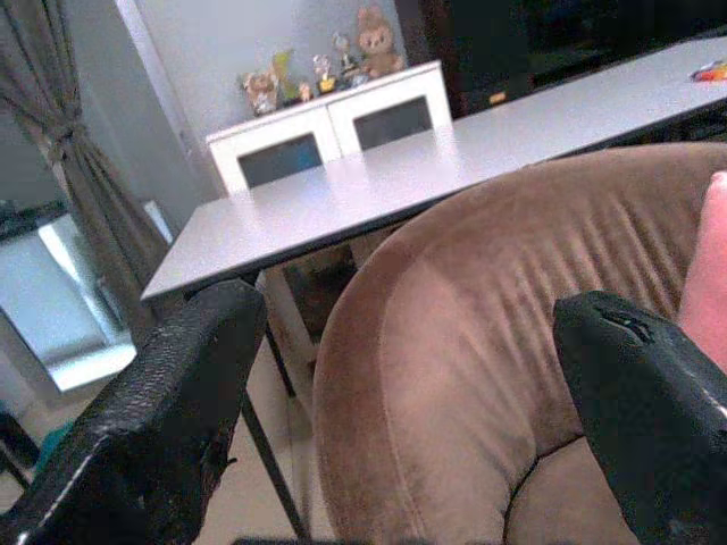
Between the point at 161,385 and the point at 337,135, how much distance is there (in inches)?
52.39

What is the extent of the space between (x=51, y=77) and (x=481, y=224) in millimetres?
1390

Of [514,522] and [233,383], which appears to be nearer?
[233,383]

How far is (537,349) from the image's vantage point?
61.3 centimetres

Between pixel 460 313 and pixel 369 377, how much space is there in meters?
0.154

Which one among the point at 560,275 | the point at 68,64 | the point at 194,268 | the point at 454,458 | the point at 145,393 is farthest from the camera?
the point at 68,64

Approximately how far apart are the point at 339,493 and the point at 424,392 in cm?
13.7

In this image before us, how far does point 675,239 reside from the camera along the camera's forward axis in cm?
63.1

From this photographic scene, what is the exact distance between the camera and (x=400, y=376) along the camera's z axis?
51.0 centimetres

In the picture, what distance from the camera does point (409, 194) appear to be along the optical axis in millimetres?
811

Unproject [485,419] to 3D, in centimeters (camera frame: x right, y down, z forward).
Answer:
(13.9, 17.8, 55.5)

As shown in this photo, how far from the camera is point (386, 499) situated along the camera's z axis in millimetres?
429

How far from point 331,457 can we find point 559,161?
1.806 feet

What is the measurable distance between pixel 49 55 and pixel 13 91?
0.480 feet

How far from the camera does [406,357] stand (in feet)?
1.729

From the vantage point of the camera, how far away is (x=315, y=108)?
128.9 centimetres

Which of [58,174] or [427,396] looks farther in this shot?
[58,174]

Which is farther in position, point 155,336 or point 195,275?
point 195,275

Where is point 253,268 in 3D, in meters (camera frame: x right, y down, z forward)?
(-0.187, -0.004, 0.752)

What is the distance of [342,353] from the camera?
530mm

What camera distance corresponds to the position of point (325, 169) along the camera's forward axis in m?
1.244

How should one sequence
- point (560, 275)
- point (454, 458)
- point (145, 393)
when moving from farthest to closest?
point (560, 275)
point (454, 458)
point (145, 393)

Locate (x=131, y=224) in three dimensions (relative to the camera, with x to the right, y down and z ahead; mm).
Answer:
(-769, -152, 1491)
